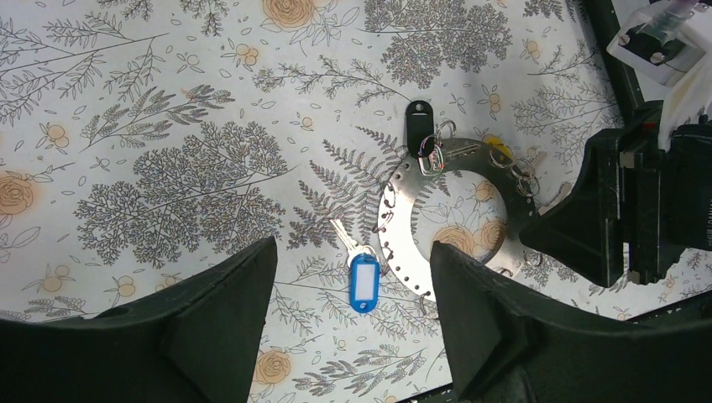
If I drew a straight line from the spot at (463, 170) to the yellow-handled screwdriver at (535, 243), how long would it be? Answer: Can't see any yellow-handled screwdriver
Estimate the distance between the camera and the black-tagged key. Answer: About 29.4 centimeters
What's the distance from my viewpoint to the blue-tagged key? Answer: About 28.7 centimeters
